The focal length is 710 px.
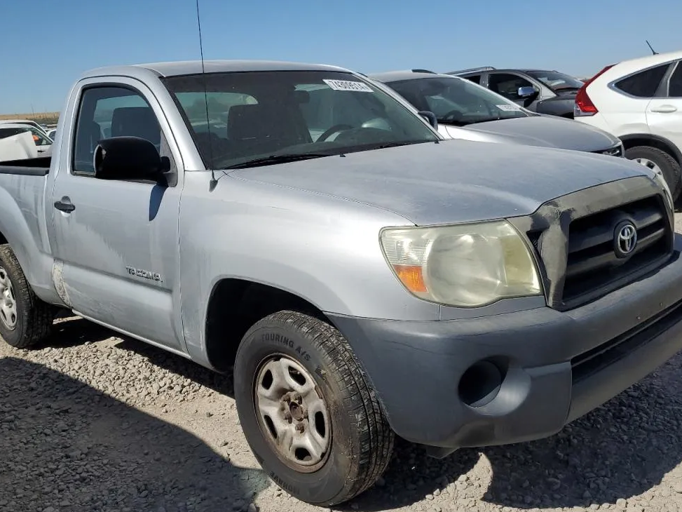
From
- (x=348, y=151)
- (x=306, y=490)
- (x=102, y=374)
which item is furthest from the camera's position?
(x=102, y=374)

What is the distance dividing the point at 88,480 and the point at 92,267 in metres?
1.16

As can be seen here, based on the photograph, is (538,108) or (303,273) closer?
(303,273)

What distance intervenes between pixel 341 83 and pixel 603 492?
2.56 m

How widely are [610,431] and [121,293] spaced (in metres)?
2.46

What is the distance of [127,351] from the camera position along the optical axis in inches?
190

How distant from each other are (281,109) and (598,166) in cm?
158

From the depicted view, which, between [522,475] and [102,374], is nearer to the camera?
[522,475]

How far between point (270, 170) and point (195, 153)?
40 cm

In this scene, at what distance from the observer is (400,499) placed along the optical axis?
2.95 meters

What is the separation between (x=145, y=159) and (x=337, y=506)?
5.58 ft

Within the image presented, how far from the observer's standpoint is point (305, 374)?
8.99ft

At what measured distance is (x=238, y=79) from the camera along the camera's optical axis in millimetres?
3758

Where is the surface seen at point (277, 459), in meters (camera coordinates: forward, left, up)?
(2.95, 0.26, -0.84)

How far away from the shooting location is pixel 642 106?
7.99 m

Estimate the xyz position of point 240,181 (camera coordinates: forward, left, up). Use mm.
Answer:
(3032, 429, 319)

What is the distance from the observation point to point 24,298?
4.67 meters

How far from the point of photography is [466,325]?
7.80ft

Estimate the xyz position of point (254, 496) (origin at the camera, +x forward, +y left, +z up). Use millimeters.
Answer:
(3012, 364, -1012)

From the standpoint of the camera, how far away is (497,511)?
286cm

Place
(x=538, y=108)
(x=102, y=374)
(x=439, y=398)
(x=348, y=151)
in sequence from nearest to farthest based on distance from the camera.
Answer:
(x=439, y=398), (x=348, y=151), (x=102, y=374), (x=538, y=108)

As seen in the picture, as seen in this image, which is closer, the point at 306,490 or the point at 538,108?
the point at 306,490

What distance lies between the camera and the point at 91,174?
12.8 feet
